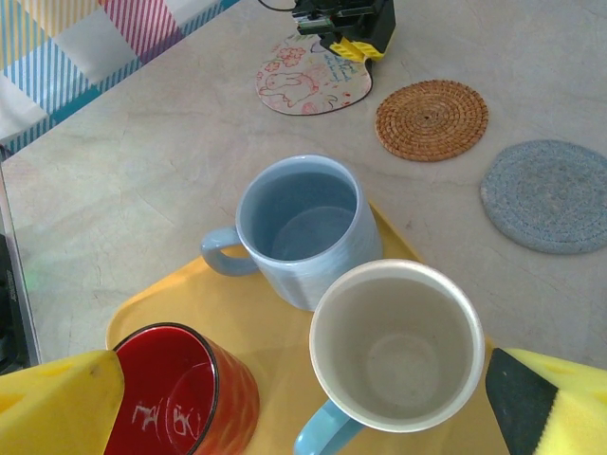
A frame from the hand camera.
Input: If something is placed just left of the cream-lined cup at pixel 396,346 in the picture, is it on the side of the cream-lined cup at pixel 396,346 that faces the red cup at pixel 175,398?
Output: Yes
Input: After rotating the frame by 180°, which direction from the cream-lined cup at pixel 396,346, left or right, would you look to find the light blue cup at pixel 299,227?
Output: Right
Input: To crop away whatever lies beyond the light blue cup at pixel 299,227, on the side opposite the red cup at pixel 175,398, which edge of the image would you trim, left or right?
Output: Right
